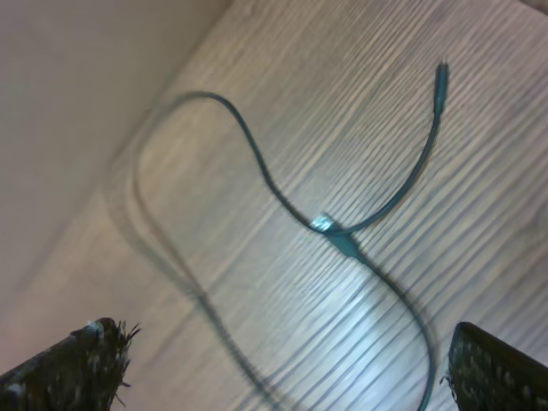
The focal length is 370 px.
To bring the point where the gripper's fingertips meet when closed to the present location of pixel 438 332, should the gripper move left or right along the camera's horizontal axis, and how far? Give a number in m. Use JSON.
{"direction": "right", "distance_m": 0.109}

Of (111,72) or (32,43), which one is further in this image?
(111,72)

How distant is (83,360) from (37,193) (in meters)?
0.333

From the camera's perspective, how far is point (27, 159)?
32.4cm

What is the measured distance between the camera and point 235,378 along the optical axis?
305 millimetres

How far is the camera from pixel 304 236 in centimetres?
29.6

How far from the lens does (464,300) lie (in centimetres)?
24.5

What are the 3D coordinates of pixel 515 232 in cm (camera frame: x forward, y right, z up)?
(23.7, 16.1, -1.8)

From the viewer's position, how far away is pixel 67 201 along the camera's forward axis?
38.5 cm

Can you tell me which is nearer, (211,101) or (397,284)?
(397,284)

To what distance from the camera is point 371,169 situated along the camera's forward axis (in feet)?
0.921

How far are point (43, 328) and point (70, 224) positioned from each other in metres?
0.112

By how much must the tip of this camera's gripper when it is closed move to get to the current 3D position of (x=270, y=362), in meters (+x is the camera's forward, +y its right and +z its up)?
(0.200, -0.007, -0.090)

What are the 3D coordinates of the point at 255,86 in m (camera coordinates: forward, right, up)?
(0.331, -0.016, 0.106)

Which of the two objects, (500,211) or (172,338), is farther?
(172,338)

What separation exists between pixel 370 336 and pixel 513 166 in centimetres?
15.5

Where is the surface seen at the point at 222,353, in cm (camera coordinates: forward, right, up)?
(31.3, -4.3, -12.4)

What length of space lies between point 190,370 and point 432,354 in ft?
0.654

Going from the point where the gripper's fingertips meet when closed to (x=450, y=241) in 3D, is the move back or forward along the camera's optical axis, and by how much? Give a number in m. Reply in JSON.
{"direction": "forward", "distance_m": 0.158}

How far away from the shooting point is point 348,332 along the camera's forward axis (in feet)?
0.896

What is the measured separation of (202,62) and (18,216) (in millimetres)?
226

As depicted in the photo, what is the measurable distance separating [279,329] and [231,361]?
0.169ft

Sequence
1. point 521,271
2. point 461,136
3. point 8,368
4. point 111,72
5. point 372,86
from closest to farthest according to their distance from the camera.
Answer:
point 521,271 → point 461,136 → point 372,86 → point 111,72 → point 8,368

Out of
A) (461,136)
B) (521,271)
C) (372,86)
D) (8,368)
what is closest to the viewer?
(521,271)

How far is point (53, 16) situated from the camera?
0.867 ft

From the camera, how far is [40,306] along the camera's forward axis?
0.404 meters

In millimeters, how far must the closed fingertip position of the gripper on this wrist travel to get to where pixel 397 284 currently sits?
190
